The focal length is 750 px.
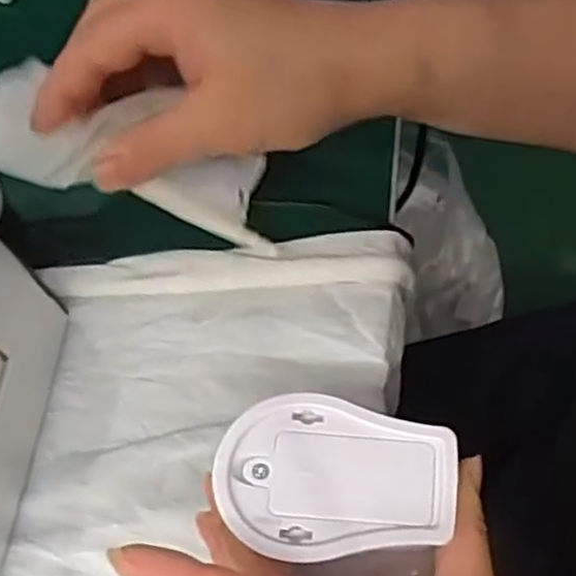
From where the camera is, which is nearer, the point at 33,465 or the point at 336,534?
the point at 336,534

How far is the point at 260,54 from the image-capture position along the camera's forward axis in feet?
0.962

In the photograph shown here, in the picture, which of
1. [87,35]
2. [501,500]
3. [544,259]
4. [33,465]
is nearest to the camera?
[87,35]

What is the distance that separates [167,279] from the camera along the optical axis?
374 millimetres

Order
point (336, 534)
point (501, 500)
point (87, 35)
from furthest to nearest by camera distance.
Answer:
point (501, 500), point (87, 35), point (336, 534)

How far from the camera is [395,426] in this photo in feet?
0.918

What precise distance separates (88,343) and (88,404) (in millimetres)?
31

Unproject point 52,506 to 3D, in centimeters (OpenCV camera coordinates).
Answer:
(-10.1, 9.6, 33.3)

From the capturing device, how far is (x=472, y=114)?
32.1 centimetres

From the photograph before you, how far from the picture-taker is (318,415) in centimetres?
28.6

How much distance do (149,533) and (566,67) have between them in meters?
0.265

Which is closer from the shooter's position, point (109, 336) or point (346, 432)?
point (346, 432)

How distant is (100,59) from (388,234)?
149 mm

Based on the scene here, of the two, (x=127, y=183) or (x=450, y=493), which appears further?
(x=127, y=183)

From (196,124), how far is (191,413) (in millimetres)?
127

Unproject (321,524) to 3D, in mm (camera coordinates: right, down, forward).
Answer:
(12, 87, 266)

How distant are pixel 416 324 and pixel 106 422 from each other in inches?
24.38

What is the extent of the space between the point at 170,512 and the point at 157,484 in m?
0.014

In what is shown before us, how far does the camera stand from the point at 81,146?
36.3cm

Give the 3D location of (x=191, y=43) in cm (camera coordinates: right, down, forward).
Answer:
(-3.4, -9.0, 29.9)

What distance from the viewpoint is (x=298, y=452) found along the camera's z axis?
28.0 centimetres

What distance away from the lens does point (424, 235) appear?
0.878 metres

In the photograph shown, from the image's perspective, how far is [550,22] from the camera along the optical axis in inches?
12.09
